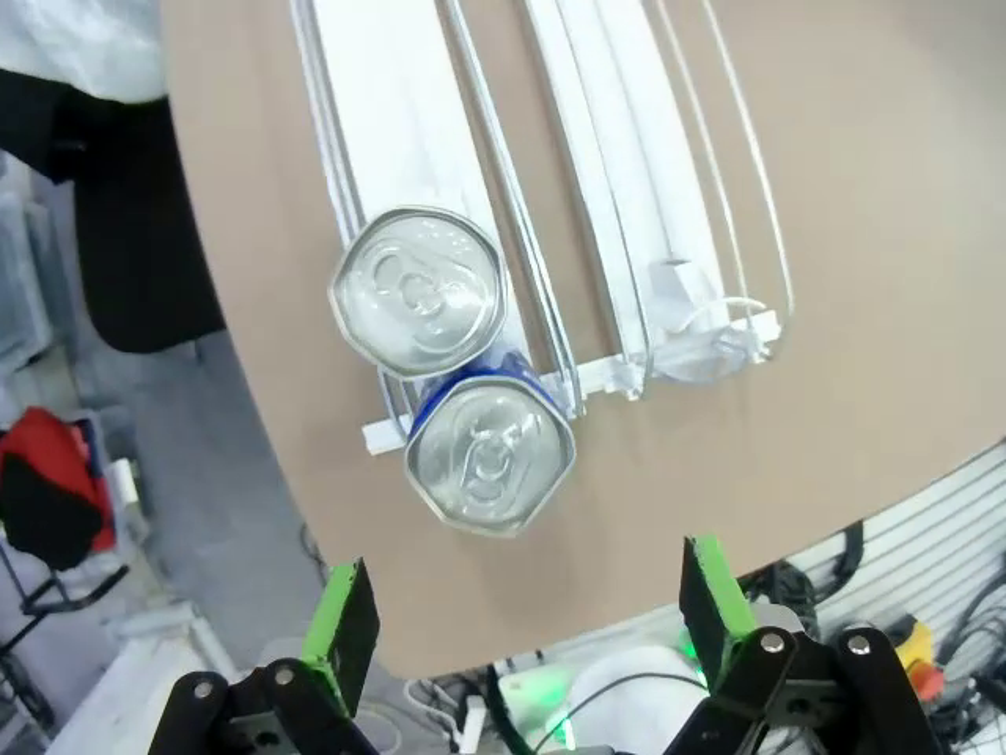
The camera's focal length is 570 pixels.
Question: teleop here, will the silver-topped can at x=417, y=291 fit between the pads at 8 centimetres open?
Answer: Yep

Question: what depth is the silver-topped can at x=417, y=291 at
Use cm. Answer in a sentence.
Answer: The depth is 16.2 centimetres.

